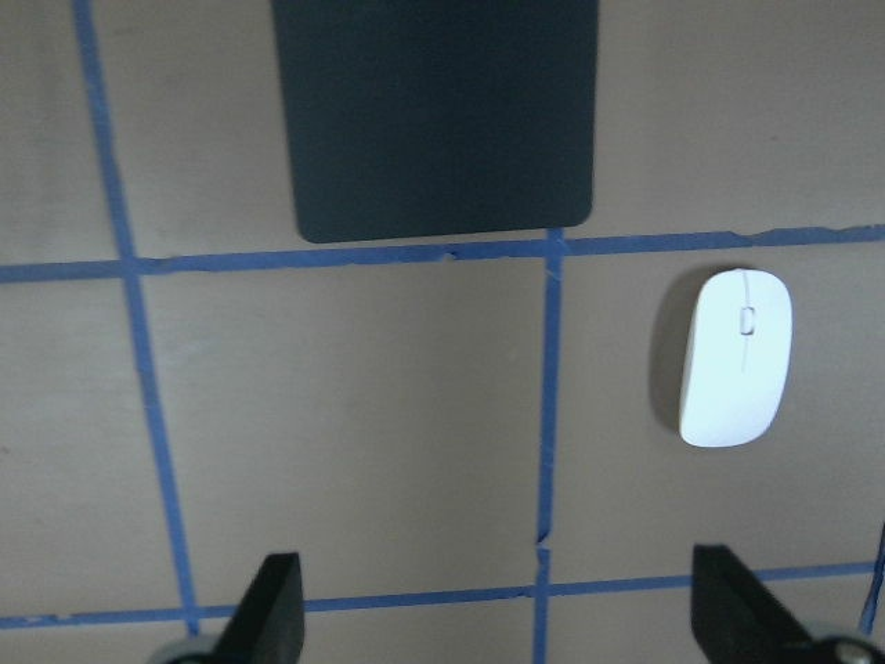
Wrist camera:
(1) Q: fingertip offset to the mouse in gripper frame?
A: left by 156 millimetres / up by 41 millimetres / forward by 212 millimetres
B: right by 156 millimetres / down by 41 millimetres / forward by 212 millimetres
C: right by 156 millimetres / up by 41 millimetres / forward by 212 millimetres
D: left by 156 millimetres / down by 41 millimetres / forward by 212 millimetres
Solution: C
